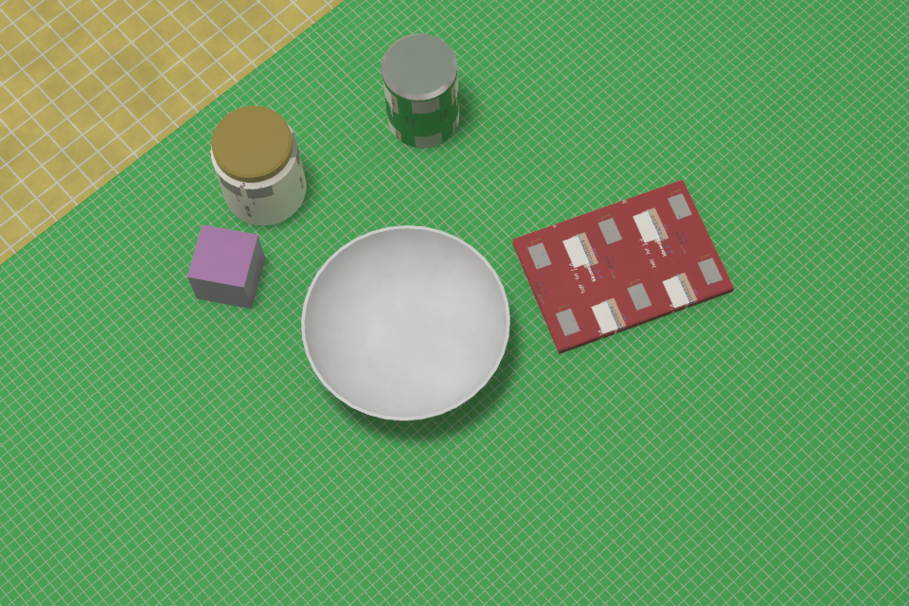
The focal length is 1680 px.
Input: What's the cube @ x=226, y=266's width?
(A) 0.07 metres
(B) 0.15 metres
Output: (A)
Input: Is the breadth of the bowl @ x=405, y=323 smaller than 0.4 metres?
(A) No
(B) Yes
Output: (B)
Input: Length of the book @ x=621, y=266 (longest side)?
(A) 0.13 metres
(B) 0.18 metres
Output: (B)
